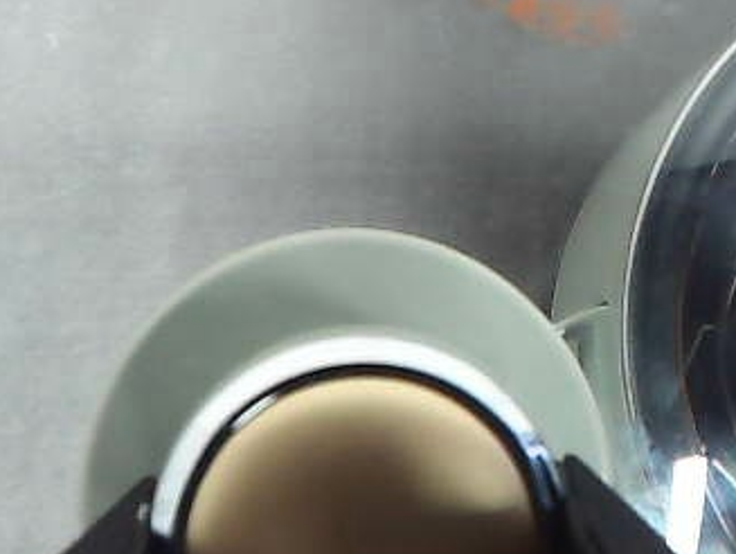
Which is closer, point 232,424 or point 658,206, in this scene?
point 232,424

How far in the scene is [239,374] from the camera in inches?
4.32

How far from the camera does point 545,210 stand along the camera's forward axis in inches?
16.45

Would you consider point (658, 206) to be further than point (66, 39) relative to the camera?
No

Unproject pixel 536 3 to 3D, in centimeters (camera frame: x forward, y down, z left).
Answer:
(43.1, -11.6, -7.2)

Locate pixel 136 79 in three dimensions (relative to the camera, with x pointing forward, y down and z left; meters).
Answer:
(0.439, -0.085, 0.100)

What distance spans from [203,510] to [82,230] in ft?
1.123

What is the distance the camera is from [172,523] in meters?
0.108

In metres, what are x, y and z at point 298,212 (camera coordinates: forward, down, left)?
(0.425, -0.027, 0.029)

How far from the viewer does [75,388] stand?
1.385 ft

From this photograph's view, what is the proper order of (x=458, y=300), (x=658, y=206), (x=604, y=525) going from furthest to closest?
(x=658, y=206), (x=458, y=300), (x=604, y=525)

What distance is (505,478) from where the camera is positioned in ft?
0.350

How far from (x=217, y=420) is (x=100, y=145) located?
35.0 centimetres

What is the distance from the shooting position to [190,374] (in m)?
0.126

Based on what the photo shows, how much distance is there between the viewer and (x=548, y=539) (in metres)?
0.107

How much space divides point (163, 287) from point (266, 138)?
0.076 m

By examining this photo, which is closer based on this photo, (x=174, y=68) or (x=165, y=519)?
(x=165, y=519)

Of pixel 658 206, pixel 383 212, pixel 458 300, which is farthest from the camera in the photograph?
pixel 383 212

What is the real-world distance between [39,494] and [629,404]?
0.255 m

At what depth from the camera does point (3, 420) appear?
42.2 centimetres

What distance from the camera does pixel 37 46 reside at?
445mm

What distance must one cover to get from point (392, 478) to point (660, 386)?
182mm

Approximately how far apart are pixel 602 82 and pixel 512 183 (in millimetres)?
57
